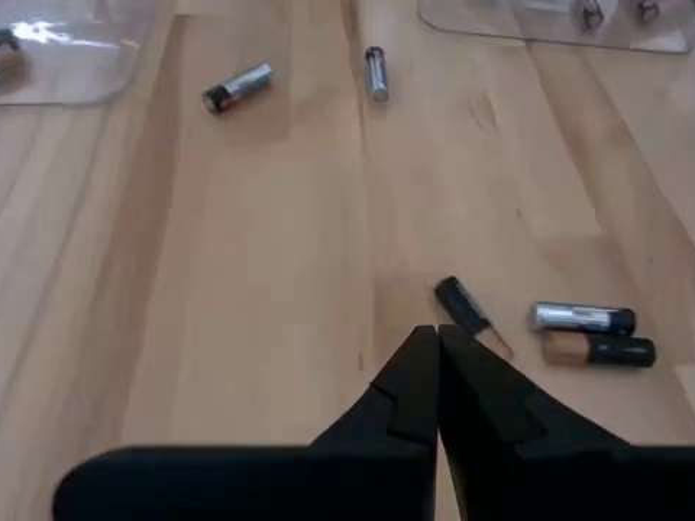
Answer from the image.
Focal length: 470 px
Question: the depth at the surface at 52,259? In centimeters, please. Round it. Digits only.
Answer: 25

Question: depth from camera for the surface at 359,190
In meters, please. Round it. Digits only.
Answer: 0.28

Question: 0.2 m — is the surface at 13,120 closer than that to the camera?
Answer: No

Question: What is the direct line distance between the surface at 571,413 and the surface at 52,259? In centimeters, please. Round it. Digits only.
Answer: 26

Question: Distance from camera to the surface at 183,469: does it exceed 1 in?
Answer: Yes

